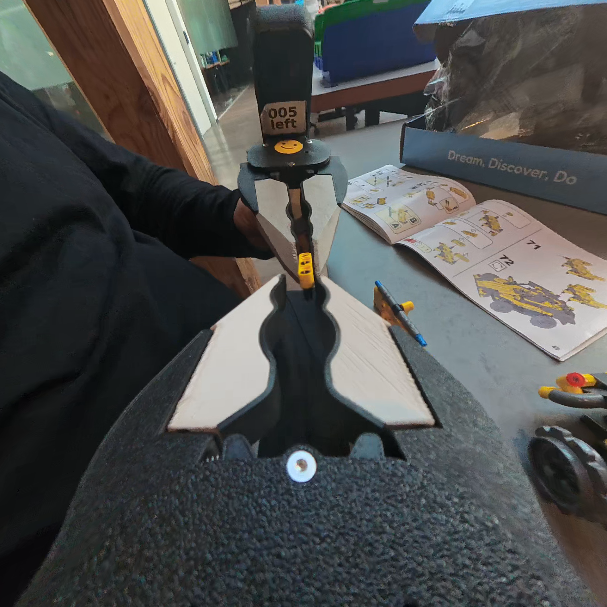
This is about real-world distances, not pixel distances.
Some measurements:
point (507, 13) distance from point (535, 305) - 28.9 centimeters
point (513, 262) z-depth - 24.6 centimeters
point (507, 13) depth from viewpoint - 25.0 centimeters
